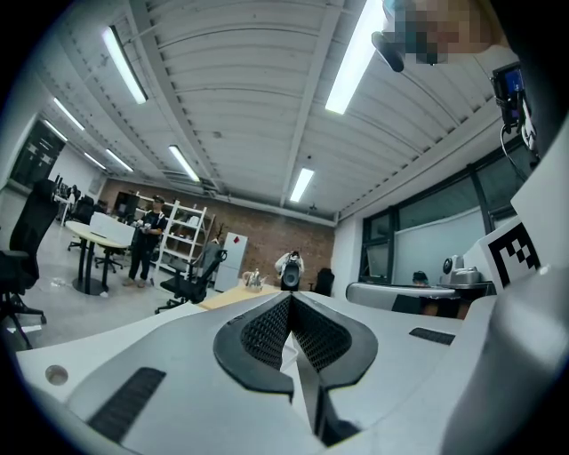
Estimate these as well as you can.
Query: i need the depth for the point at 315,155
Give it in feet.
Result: 6.7
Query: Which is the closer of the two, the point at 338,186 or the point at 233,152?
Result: point at 233,152
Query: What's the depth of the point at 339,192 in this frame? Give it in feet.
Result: 9.6
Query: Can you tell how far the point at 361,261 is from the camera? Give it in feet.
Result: 9.7
